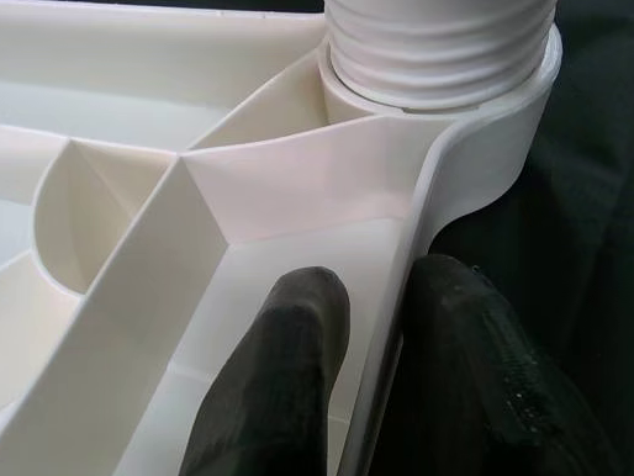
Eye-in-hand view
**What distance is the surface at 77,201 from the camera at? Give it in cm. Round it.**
15

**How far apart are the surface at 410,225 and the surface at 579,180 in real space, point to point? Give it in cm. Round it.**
7

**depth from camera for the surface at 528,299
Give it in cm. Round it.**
12

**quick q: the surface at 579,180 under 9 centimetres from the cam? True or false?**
false

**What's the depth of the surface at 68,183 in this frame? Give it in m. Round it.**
0.15

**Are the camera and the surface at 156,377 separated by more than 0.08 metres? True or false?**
true

